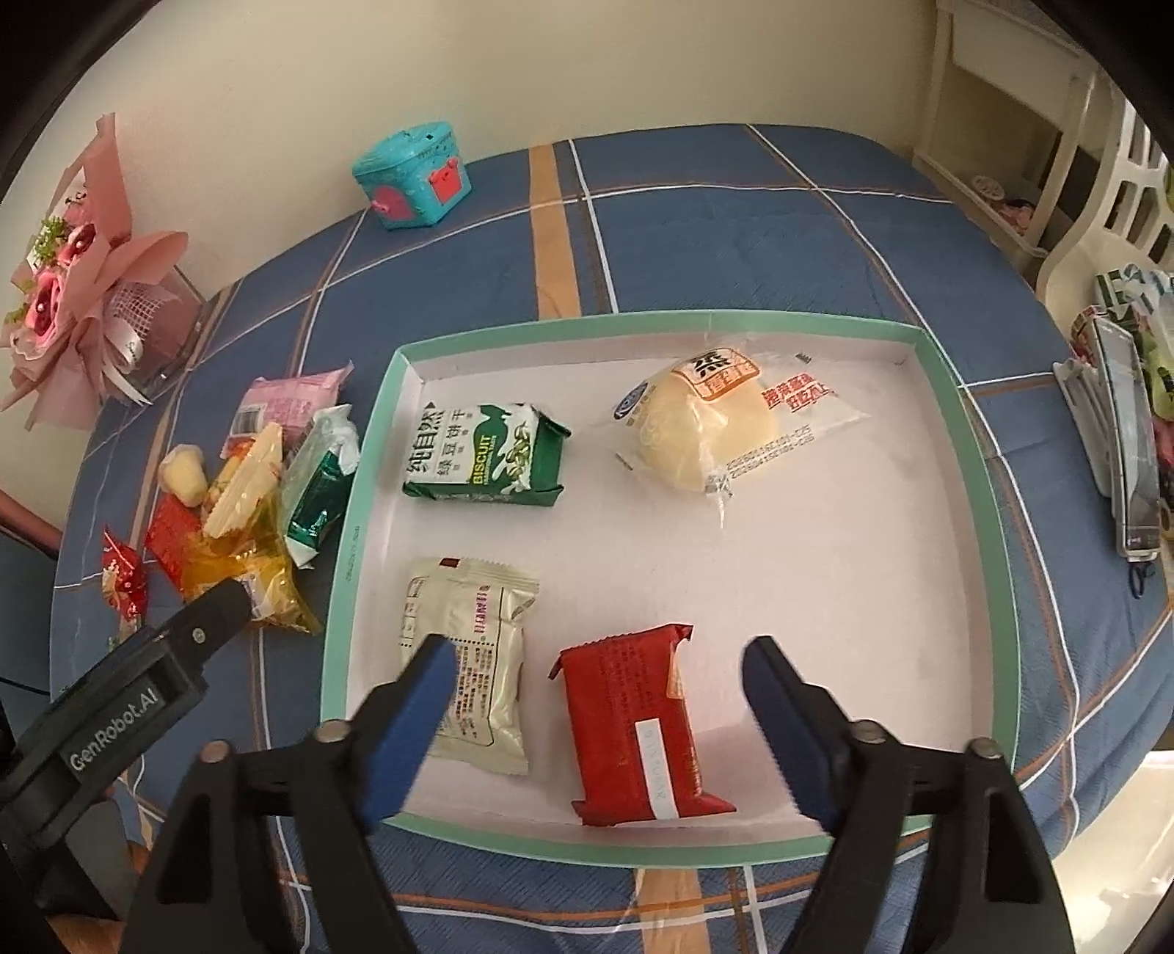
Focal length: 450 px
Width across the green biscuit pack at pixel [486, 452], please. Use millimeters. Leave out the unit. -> 44
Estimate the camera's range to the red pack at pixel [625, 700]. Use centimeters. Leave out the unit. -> 14.5
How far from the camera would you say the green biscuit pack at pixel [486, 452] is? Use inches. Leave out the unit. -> 7.4
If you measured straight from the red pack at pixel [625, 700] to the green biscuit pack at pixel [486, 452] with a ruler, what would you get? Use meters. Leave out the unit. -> 0.114
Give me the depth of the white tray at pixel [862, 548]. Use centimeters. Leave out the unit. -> 17.5
